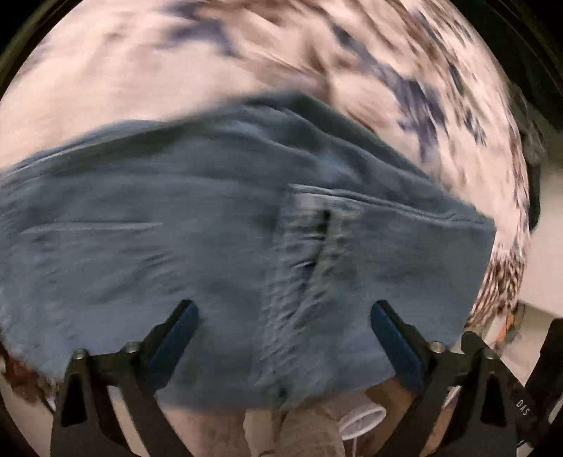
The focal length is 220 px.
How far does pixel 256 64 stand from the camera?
0.23m

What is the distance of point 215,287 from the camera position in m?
0.15

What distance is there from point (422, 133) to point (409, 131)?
47mm

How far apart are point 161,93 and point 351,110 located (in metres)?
0.28

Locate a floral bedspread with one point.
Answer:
[175, 63]

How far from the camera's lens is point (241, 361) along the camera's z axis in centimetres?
14.3

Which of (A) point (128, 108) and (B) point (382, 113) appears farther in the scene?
(B) point (382, 113)

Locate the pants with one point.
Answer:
(246, 246)

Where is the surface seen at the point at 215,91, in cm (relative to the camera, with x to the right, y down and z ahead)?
(-8.0, -18.8, 22.1)

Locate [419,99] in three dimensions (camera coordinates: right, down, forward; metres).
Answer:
(0.300, -0.288, 0.301)

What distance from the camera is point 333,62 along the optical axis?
25.9cm

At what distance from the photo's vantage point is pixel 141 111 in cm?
19.8

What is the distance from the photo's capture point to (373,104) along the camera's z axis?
0.28 metres

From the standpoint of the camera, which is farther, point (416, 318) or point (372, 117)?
point (372, 117)

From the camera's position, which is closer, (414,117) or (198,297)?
(198,297)

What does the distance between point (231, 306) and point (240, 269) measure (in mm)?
28

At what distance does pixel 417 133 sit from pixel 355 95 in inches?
5.97

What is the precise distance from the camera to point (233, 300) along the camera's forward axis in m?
0.15

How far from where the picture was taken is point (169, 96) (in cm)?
20.6
